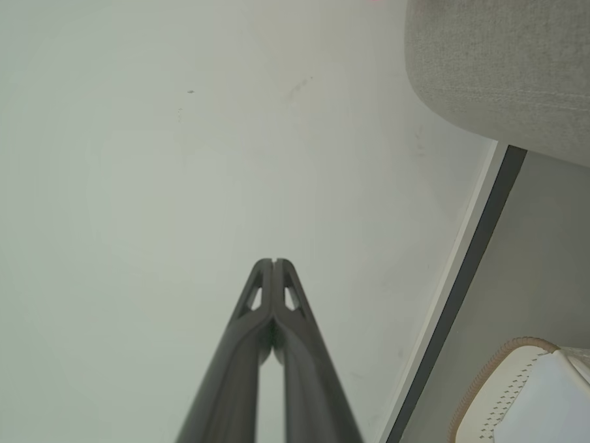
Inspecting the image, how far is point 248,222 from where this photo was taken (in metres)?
0.59

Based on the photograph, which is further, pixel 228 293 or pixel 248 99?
pixel 228 293

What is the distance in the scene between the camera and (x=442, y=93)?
1.068 feet

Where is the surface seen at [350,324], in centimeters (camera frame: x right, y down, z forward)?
(12.1, 22.7, 69.2)

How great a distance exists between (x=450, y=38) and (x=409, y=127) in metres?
0.28

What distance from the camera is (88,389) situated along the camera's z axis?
0.70 metres

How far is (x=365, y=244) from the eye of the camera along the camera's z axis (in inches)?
24.66

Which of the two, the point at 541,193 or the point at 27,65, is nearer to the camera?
the point at 27,65

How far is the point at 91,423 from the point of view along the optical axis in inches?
29.25

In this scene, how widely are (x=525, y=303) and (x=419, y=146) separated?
0.34m

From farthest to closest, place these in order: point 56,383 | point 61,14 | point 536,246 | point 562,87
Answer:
point 56,383 → point 536,246 → point 61,14 → point 562,87

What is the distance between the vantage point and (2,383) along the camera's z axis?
0.67 m

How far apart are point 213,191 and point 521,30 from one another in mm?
460

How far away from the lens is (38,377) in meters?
0.68

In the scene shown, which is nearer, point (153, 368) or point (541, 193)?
point (541, 193)

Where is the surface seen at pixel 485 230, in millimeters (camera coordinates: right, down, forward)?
(370, 18, 632)

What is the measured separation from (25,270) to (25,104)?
31.6cm

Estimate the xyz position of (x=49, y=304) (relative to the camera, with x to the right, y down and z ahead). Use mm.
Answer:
(-512, 170, 611)

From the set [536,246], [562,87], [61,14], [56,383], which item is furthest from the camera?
[56,383]

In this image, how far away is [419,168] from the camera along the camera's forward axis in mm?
583

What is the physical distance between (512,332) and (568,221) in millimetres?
218

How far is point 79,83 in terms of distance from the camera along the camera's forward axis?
1.587 ft

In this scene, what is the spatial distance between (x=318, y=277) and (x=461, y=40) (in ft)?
1.52
